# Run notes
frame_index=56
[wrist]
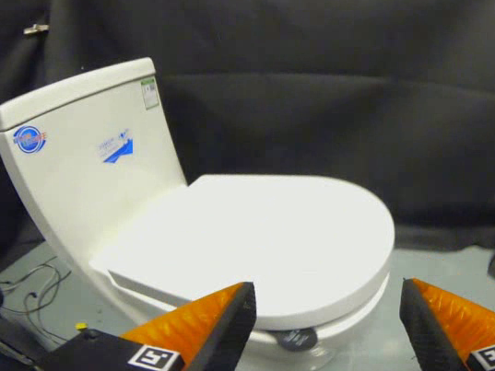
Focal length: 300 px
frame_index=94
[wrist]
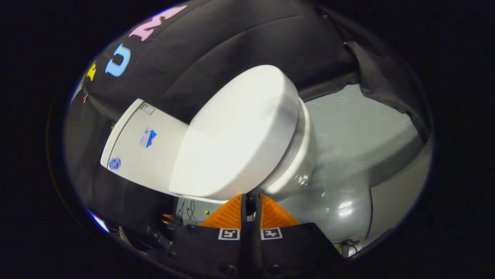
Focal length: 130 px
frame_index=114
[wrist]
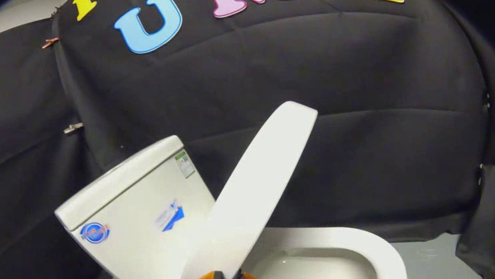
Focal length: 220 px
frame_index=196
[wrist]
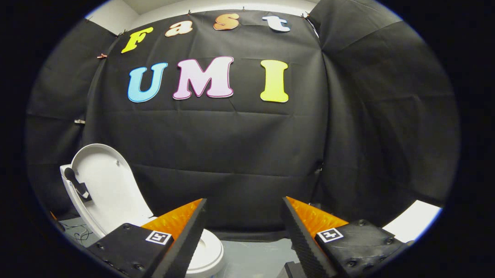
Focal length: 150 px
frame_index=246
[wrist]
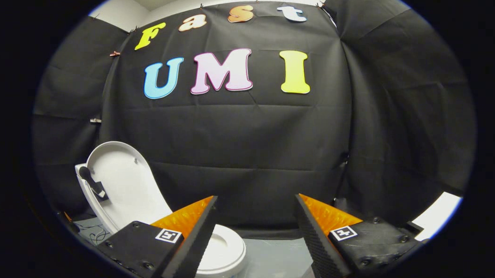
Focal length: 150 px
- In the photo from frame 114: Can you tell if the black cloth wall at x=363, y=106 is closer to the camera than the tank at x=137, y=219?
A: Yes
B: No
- B
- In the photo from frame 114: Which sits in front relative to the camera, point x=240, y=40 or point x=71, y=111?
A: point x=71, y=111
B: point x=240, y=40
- B
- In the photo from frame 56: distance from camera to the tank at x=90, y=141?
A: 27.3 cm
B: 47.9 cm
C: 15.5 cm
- B
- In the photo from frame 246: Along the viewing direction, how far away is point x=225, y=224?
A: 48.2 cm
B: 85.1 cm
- B
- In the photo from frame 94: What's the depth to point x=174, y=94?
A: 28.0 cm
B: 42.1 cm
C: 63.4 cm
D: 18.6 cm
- C
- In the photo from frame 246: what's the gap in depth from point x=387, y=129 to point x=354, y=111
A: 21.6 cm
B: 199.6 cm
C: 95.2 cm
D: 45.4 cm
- A
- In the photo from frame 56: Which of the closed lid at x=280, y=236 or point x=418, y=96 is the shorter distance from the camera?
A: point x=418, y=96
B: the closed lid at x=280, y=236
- B
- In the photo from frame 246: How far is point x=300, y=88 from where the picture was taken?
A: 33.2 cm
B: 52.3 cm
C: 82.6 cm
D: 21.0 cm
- C
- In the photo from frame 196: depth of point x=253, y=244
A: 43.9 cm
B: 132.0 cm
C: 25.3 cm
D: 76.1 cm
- D
